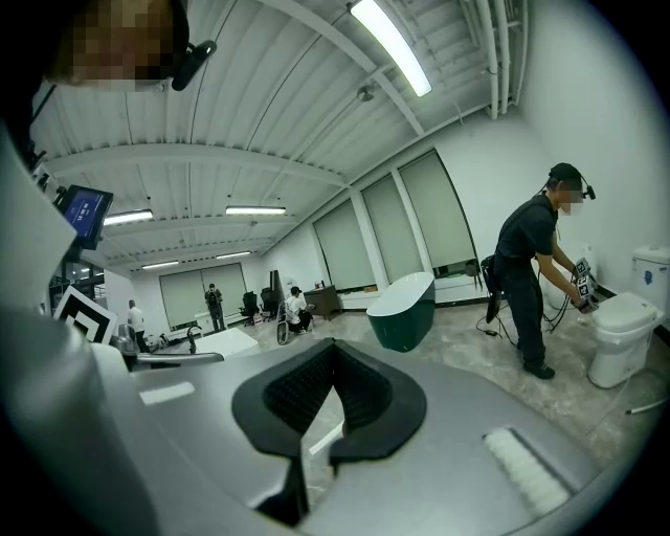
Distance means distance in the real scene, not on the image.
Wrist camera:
How far do you reckon the point at (304,249) is from the point at (277,118)?
Answer:
3.47 meters
What's farther from the viewpoint: the point at (334,136) or the point at (329,156)?
Answer:
the point at (329,156)
From where this photo was taken, how far away is the point at (304,249)?
Answer:
4.58 meters
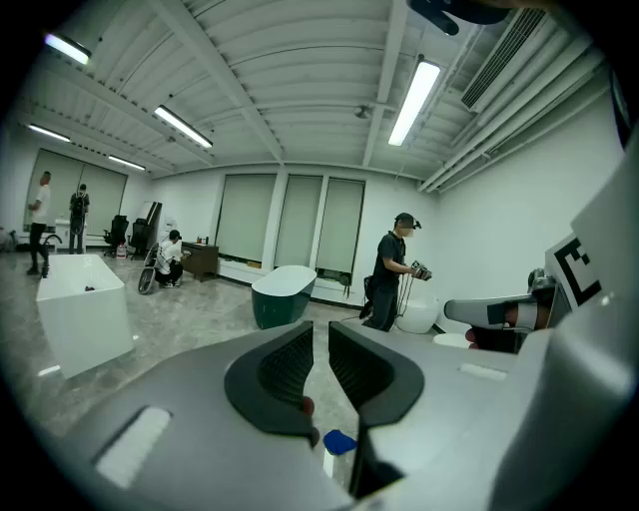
How far do you reckon the point at (447,295) is from the point at (332,275)?
Answer:
2.13 meters
What's farther from the viewpoint: the point at (447,295) or the point at (332,275)?
Answer:
the point at (332,275)
From where this photo was taken, how far away is the point at (401,179)?
Answer:
2.68 meters
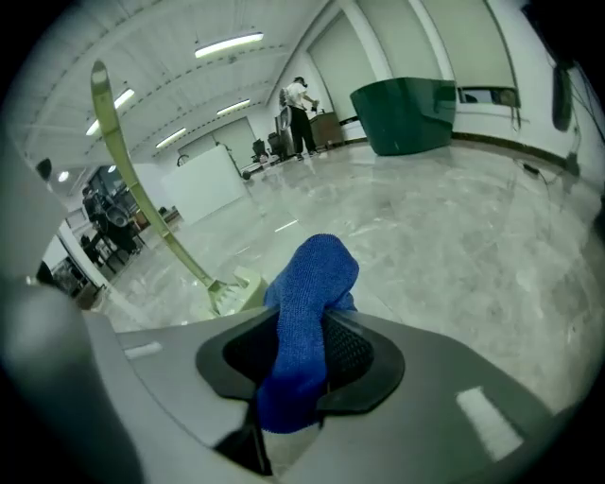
How far do you reckon the point at (264,148) is from the point at (320,169)?
Answer:
4.54 meters
What's farther from the viewpoint: the point at (349,223) or the point at (298,142)?
Answer:
the point at (298,142)
From where this photo was taken, how far away is the point at (311,121)?
Answer:
2.53 meters
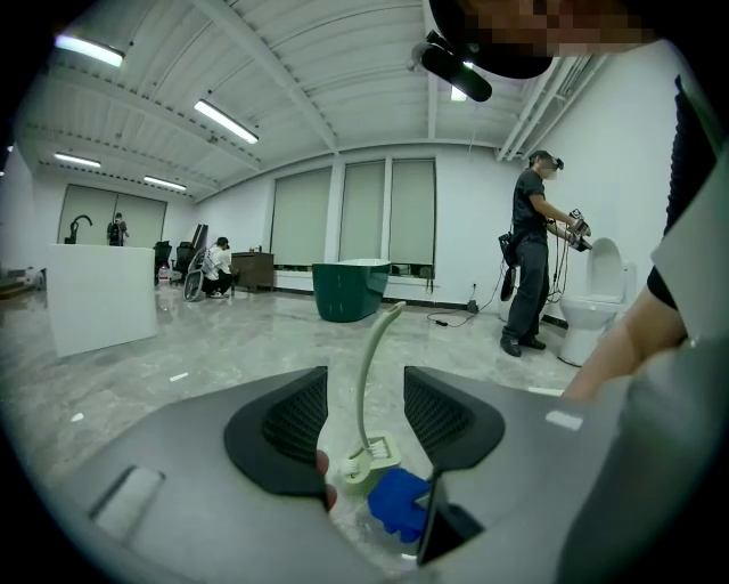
How far do you reckon the point at (418,157) is from the point at (347,134)?
Answer:
1.30 meters
From where this photo was taken, how far away is the point at (464,275)?
Answer:
2.40 meters
